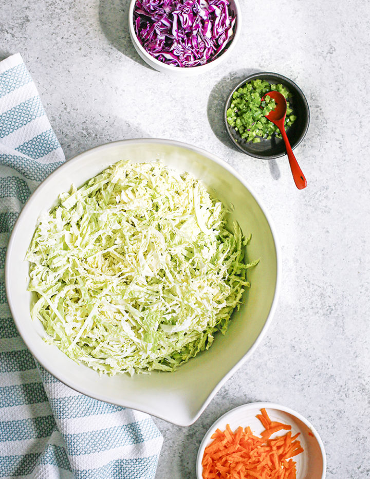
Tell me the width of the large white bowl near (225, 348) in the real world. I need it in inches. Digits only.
11.1
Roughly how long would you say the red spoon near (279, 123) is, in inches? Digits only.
4.5
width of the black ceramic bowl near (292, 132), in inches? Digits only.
3.7
